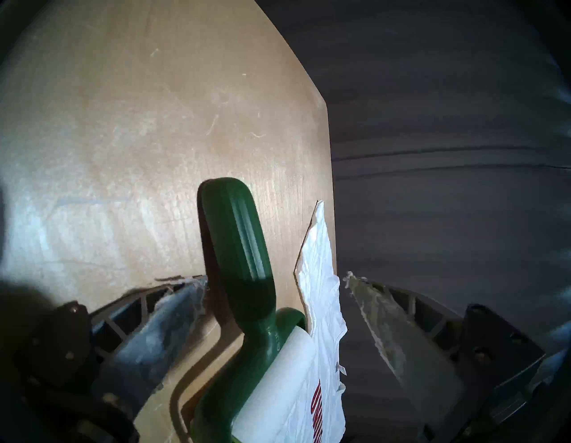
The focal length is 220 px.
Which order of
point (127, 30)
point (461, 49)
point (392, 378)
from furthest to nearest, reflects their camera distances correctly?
1. point (392, 378)
2. point (461, 49)
3. point (127, 30)

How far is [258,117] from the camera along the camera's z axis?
0.185 metres

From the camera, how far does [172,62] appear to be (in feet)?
0.335

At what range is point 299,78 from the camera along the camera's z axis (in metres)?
0.295

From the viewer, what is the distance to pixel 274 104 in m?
0.217

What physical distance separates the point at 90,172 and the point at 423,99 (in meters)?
1.134

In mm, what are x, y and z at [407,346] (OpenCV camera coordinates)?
(43, 43, 66)

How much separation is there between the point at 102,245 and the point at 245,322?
0.269ft

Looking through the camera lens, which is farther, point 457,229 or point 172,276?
point 457,229

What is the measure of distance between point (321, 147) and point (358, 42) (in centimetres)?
88.1

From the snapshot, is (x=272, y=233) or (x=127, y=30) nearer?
(x=127, y=30)

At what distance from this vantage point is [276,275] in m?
0.212

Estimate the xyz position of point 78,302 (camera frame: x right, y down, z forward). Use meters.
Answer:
(-0.073, 0.030, 0.064)

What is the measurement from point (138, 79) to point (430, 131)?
3.531 ft

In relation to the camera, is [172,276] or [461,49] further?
[461,49]

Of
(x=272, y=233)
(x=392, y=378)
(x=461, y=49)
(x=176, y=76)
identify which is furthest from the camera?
(x=392, y=378)

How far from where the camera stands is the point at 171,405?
9.5 centimetres

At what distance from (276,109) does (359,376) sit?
1.411 metres

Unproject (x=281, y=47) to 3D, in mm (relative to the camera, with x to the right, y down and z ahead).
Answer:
(0, -205, 236)

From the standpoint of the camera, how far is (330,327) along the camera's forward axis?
16.66 inches

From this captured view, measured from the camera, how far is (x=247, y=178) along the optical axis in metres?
0.167

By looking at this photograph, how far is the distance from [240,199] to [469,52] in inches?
49.20

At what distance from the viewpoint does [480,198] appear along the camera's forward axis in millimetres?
808
